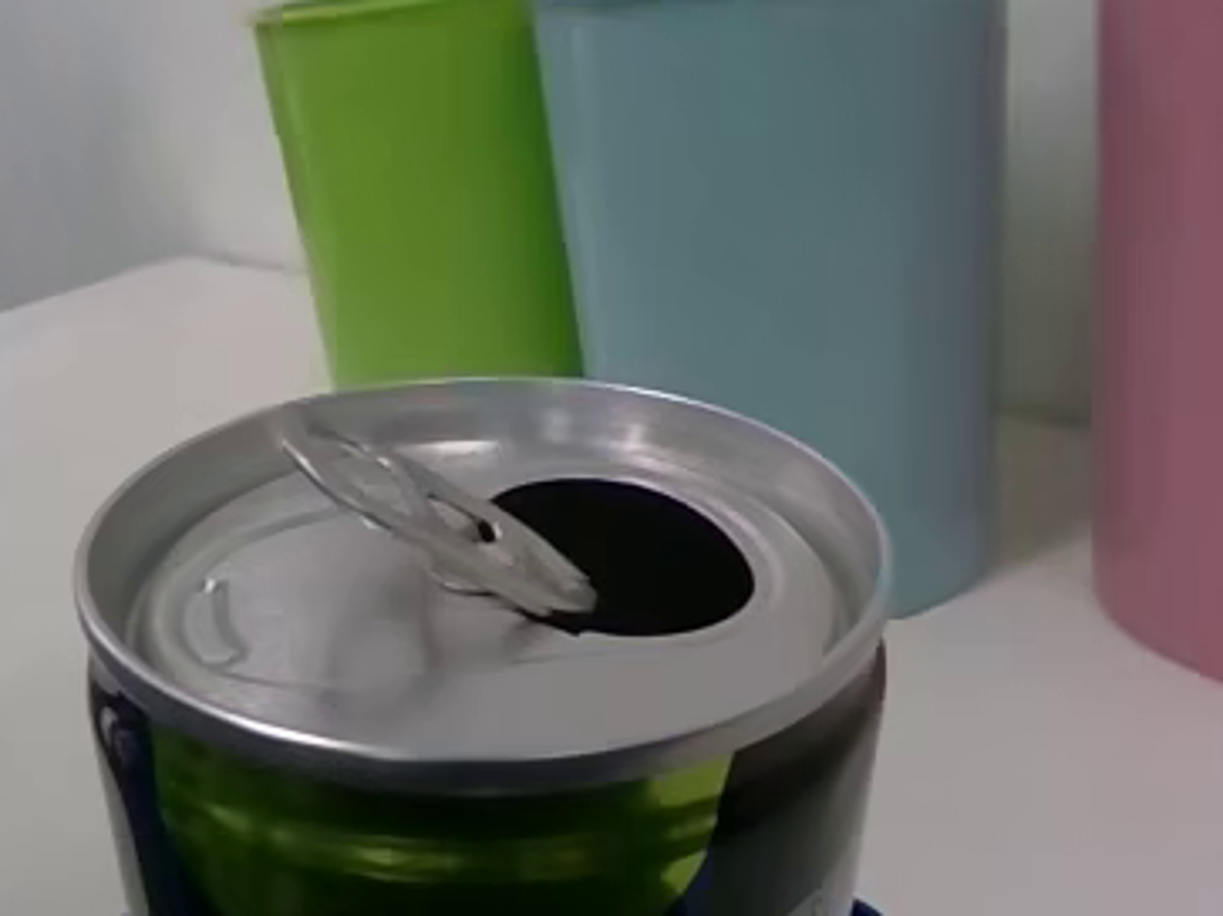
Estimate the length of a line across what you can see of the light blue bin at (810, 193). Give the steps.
Real size ≈ 14.2 cm
Edge pixels: (574, 269), (998, 269)
Apparent size = 998 - 574 = 424 px
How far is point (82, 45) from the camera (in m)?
1.190
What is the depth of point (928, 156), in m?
0.403
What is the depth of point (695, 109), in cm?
39.9
